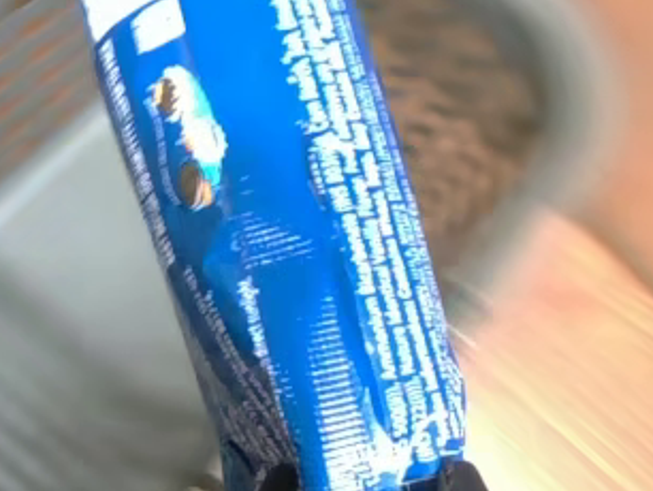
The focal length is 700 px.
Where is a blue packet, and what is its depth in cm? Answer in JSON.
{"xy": [235, 65], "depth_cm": 8.8}
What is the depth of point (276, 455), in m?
0.086
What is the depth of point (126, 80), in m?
0.094
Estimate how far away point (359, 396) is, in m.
0.082
